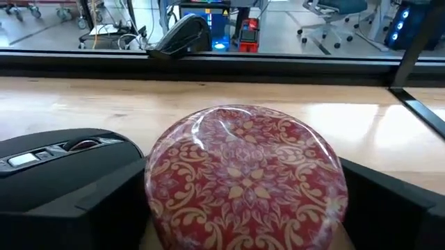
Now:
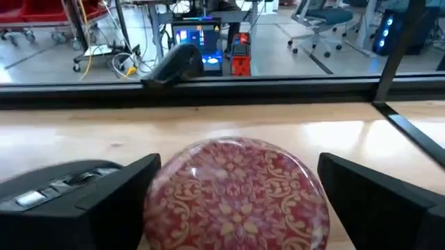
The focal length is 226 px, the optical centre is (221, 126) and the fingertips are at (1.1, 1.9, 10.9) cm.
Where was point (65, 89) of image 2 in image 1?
[67, 58]
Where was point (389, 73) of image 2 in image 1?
[411, 57]
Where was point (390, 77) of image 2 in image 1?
[412, 61]
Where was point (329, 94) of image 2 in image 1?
[344, 76]
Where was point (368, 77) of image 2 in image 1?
[388, 60]
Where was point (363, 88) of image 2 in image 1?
[381, 71]
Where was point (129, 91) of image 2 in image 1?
[134, 61]
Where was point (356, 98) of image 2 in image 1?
[371, 82]
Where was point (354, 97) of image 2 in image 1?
[370, 81]
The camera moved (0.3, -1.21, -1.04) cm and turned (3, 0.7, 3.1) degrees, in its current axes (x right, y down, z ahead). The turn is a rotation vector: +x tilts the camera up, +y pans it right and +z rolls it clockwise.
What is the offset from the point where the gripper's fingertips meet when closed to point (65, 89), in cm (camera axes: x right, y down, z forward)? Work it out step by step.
In image 1: (67, 58)
Lens distortion: small, but the shift is too small to rely on once the turn is undone
Estimated depth: about 25.8 cm
Right of the camera: about -18.1 cm
Down from the camera: about -4.2 cm
Offset = (right, down, depth) - fingertips = (-18.1, -4.2, 25.8) - (1.1, 1.9, 10.9) = (-19.2, -6.1, 14.9) cm
Between the fingers? no
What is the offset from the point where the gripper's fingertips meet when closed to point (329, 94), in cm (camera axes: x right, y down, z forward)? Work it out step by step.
In image 1: (344, 76)
Lens distortion: small
Corrected for the turn = (344, 76) rotated by (-3, -0.7, -3.1) degrees = (337, 82)
Parallax in y = 82 - 94 = -12 px
Pixels from centre = 82 - 126 = -44 px
Depth = (focal length * move down - pixels from centre * move ahead) / parallax = (226 * (-1.21) - (-44) * (-1.04)) / (-12) = (-273.46 - 45.76) / (-12) = -319.22 / (-12) = 26.6 cm
Right of the camera: about 12.9 cm
Down from the camera: about -3.7 cm
Offset = (right, down, depth) - fingertips = (12.9, -3.7, 26.6) - (1.1, 1.9, 10.9) = (11.8, -5.6, 15.7) cm
Between the fingers? no
